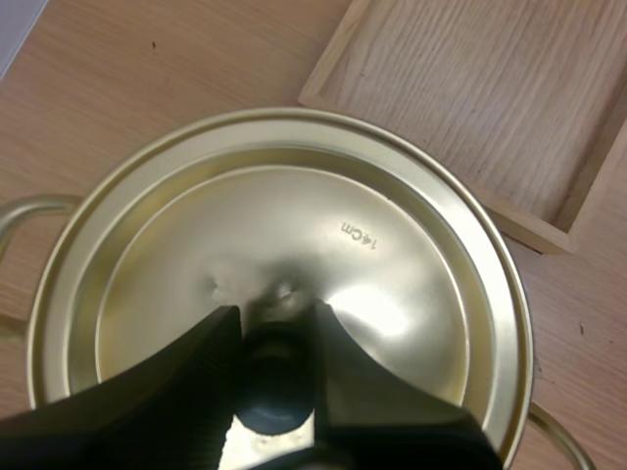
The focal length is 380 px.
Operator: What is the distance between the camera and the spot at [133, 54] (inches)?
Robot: The spot at [133, 54] sits about 8.1 inches away.
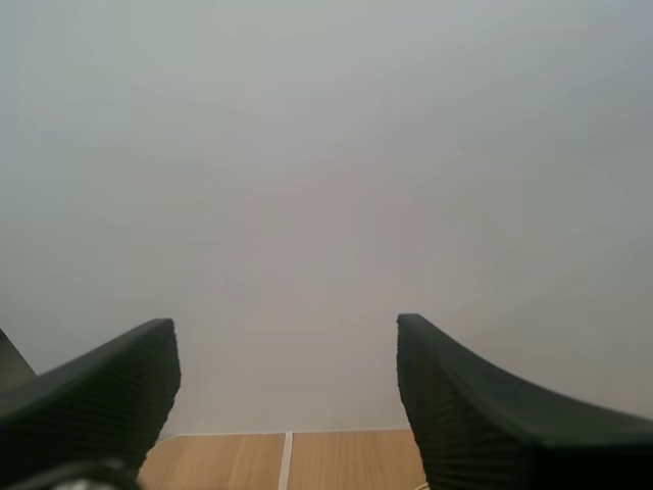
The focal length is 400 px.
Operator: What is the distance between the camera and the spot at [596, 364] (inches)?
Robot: The spot at [596, 364] sits about 19.0 inches away.
